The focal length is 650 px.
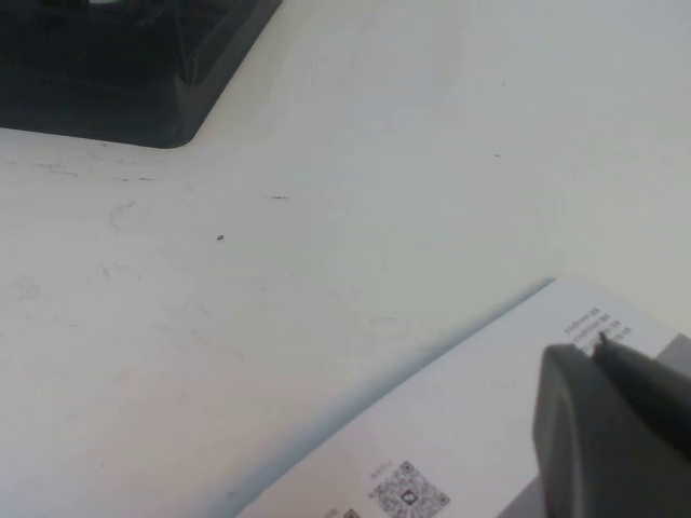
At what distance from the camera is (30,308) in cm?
30.2

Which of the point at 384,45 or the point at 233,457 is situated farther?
the point at 384,45

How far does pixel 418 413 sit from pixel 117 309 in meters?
0.147

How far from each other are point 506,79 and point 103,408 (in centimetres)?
39.0

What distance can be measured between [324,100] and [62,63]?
6.82 inches

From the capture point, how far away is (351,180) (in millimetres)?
392

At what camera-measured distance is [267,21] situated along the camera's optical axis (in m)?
0.574

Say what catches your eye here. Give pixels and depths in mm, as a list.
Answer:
- white printed sheet [454, 454]: 241 mm

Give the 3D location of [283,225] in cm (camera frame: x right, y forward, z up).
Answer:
(-2.9, 35.7, 2.3)

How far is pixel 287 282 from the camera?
32.2cm

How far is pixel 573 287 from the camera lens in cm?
32.0

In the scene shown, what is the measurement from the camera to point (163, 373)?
10.85 inches

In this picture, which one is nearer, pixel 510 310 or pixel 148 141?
pixel 510 310

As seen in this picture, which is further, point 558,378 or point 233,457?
point 233,457

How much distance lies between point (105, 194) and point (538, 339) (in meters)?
0.247

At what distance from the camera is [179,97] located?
40.0cm

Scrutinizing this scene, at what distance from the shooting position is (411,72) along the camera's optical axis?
0.510 metres

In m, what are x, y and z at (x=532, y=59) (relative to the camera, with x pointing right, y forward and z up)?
(0.160, 0.537, 0.169)
